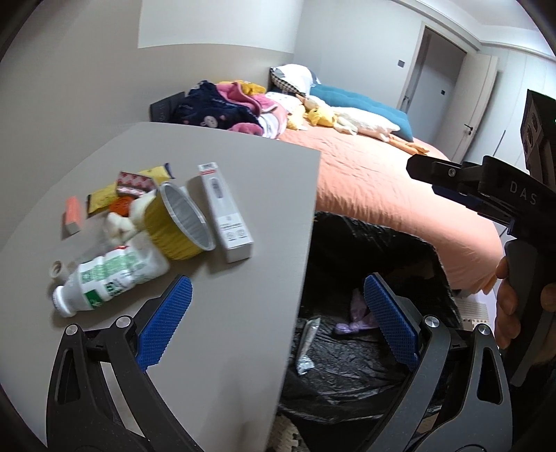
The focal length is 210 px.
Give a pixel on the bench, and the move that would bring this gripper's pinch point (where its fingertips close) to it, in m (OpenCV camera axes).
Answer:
[264, 194], offset (-0.023, -0.073, 0.178)

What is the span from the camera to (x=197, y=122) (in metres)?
0.555

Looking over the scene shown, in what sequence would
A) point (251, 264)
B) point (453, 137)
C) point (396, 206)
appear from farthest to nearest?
point (453, 137)
point (396, 206)
point (251, 264)

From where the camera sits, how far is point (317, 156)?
42.8 centimetres

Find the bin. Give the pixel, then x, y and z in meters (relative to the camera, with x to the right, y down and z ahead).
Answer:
(410,244), at (0.298, 0.052, 0.425)

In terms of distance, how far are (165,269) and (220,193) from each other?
11.5 cm

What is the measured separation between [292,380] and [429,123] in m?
4.608

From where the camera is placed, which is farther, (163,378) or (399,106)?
(399,106)

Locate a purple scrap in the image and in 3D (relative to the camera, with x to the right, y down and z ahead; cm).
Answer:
(353, 322), at (18.0, 24.7, 46.2)

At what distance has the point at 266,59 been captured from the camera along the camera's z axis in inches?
50.52

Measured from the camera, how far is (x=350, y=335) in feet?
1.478

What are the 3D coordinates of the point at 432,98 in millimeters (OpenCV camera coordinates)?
(2928, -2373, 2846)

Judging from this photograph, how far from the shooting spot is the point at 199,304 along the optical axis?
18.1cm

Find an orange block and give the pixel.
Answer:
(72,216)

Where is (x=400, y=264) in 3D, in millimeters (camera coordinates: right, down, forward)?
(295, 105, 459)

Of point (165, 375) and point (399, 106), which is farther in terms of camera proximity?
point (399, 106)

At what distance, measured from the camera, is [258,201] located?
0.297 m

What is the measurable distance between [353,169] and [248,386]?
105.4 centimetres

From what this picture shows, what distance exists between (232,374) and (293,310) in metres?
0.084

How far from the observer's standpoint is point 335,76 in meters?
2.287

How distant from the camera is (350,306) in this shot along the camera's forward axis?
0.497 m
